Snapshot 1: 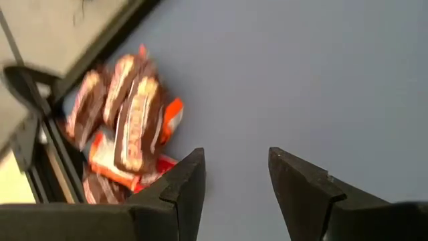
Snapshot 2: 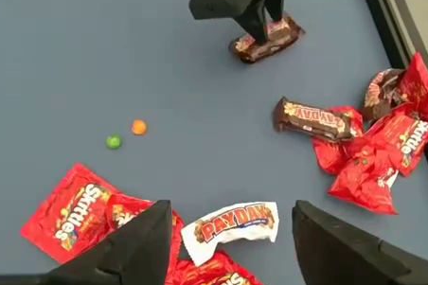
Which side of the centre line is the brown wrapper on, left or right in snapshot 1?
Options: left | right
left
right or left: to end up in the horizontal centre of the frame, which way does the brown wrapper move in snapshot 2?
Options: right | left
left
